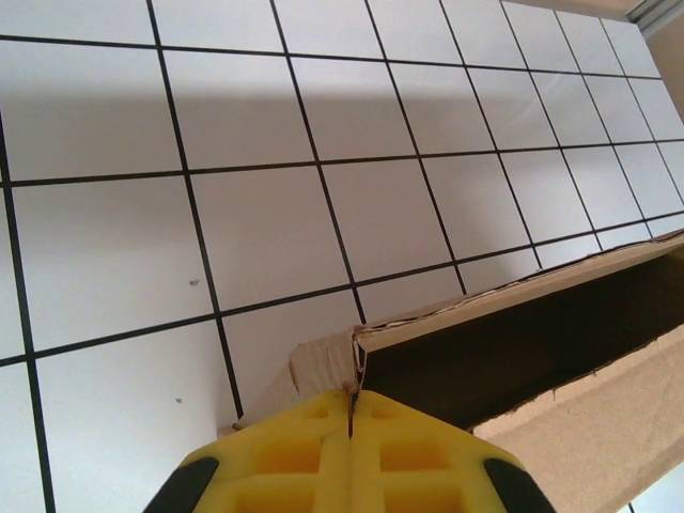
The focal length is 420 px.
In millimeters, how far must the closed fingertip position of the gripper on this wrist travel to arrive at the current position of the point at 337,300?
211

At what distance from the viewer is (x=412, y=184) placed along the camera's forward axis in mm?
365

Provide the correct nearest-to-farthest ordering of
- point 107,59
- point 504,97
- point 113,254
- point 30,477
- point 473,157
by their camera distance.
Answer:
point 30,477 < point 113,254 < point 107,59 < point 473,157 < point 504,97

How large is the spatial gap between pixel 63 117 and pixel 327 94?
0.19 meters

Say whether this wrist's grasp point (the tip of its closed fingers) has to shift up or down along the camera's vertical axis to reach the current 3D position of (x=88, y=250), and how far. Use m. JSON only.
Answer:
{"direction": "up", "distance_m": 0.039}

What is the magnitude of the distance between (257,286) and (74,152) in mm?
141

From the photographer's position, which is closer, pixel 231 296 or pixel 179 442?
pixel 179 442

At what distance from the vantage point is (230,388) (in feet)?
0.85

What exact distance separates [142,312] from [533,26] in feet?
1.80

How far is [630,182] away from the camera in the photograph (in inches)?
19.89

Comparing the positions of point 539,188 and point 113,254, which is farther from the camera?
point 539,188

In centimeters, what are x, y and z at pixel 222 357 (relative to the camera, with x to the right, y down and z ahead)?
(-7.3, 6.1, 26.2)

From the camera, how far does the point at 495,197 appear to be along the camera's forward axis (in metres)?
0.40

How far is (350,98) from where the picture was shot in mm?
364

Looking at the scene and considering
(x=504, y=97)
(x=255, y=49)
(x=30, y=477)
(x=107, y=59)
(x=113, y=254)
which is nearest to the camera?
(x=30, y=477)

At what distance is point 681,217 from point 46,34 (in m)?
0.68

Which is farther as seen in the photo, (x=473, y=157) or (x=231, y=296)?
(x=473, y=157)

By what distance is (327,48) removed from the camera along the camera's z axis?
36.9 cm

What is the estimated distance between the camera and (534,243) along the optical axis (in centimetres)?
40.6

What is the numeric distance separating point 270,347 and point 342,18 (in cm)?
30.5

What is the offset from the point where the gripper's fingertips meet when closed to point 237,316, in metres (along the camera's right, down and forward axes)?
(-0.067, 0.003, 0.179)

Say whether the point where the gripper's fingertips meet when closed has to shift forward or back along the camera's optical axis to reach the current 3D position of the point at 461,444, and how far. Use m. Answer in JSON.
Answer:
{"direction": "back", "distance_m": 0.026}

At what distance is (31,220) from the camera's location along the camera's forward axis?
0.24m

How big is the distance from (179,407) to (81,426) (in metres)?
0.05

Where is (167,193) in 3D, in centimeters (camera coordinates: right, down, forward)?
(-11.4, -4.3, 27.7)

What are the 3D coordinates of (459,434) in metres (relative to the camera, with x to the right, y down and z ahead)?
(0.020, 0.030, 0.071)

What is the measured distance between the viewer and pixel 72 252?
24.5cm
